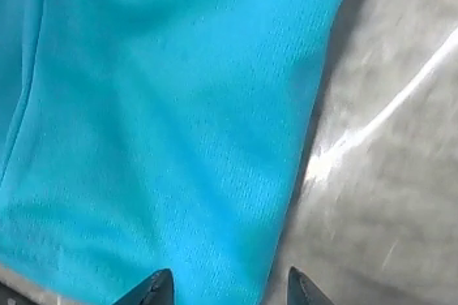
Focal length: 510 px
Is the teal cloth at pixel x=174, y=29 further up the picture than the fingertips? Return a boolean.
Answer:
True.
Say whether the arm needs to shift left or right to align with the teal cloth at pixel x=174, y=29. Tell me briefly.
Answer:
Relative to my fingers, the teal cloth at pixel x=174, y=29 is on my left.
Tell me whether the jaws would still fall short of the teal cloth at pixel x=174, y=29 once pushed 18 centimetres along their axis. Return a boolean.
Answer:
false
